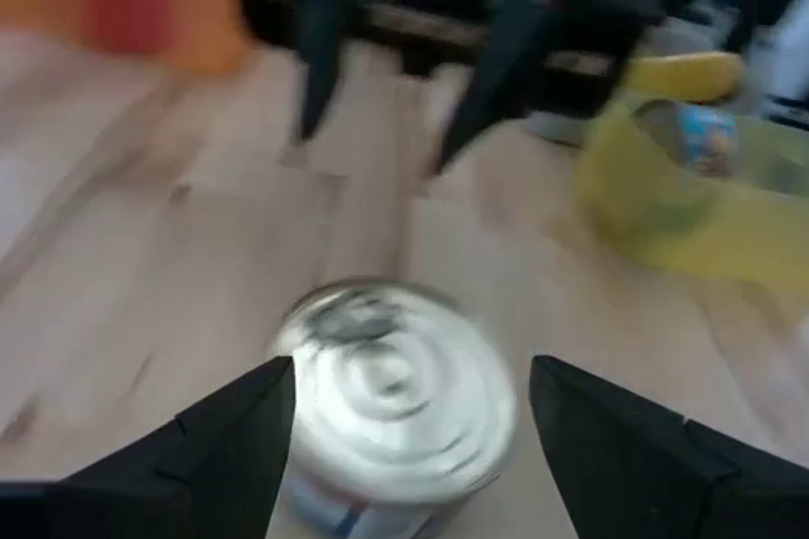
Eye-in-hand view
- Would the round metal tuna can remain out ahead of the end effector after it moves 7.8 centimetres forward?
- no
